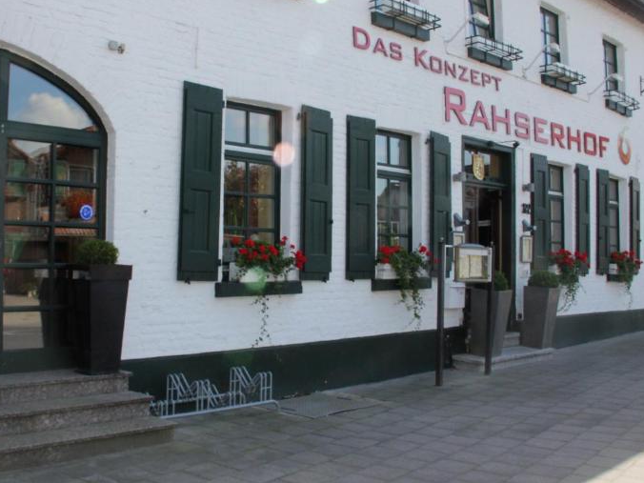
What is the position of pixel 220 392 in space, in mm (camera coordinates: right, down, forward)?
(-902, 1343, 6761)

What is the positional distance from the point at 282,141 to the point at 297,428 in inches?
110

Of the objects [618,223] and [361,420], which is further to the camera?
[618,223]

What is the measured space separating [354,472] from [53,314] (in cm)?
257

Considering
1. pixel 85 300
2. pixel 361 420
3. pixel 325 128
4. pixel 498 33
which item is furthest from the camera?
pixel 498 33

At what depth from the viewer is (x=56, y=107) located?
583 centimetres

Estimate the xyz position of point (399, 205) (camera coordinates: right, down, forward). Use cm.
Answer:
(91, -43, 906)

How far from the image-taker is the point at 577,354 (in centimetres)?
1122

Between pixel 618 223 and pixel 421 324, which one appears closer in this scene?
pixel 421 324

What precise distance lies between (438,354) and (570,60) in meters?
6.55

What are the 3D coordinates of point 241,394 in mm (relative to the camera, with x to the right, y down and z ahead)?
(-728, 1382, 6885)

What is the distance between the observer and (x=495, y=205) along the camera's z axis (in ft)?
36.6

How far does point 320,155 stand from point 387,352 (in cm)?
236

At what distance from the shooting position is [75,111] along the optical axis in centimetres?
595

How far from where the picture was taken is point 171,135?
6412 mm

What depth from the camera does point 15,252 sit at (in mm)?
5604

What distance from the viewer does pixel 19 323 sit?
18.3ft

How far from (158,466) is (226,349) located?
198 cm

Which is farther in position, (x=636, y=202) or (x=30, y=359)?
(x=636, y=202)

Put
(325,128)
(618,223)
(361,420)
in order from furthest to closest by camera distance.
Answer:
(618,223) > (325,128) > (361,420)

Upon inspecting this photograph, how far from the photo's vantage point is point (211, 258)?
662cm

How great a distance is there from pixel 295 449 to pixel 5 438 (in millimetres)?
2012

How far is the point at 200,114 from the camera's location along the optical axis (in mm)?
6589
